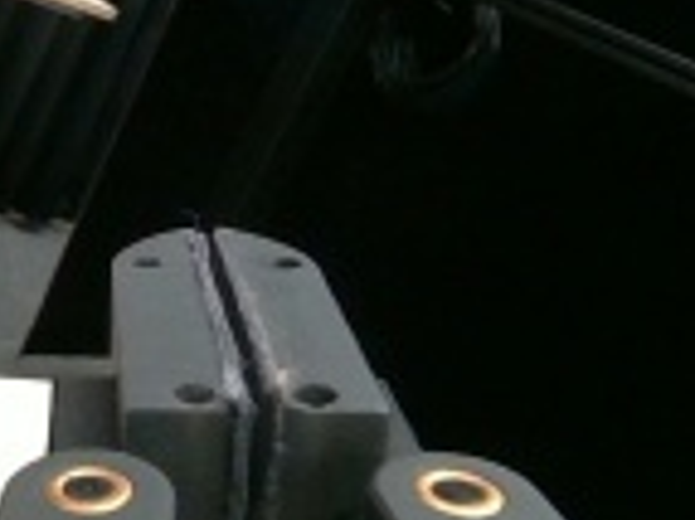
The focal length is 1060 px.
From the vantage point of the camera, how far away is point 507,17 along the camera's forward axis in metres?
1.692

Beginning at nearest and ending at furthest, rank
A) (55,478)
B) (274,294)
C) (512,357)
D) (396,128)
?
1. (55,478)
2. (274,294)
3. (512,357)
4. (396,128)

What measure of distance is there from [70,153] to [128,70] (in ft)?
0.887

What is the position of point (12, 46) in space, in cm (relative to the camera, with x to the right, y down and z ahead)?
(-81.4, -52.4, 246.9)

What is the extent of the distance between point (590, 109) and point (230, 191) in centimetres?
57.7

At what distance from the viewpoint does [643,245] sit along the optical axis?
1536 millimetres

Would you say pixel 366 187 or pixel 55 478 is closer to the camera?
pixel 55 478

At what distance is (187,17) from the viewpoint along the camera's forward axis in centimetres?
160.9

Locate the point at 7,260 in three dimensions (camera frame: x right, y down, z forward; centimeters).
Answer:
(-84.8, 0.1, 253.8)

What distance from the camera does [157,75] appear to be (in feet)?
5.336

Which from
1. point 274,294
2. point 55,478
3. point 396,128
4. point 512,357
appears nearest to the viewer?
point 55,478

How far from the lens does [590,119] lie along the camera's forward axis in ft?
5.258

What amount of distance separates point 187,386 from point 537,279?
1.565 m

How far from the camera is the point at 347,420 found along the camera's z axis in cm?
7.9

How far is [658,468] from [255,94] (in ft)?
2.692

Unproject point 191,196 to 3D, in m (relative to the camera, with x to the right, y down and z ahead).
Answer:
(-0.267, -0.107, 1.785)

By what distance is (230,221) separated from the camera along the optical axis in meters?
1.799

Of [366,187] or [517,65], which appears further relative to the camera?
[366,187]

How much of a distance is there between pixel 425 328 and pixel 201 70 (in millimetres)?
539

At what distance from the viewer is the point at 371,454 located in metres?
0.080

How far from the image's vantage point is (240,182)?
5.892 ft

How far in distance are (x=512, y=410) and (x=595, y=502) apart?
0.559 feet

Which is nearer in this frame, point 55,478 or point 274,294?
point 55,478
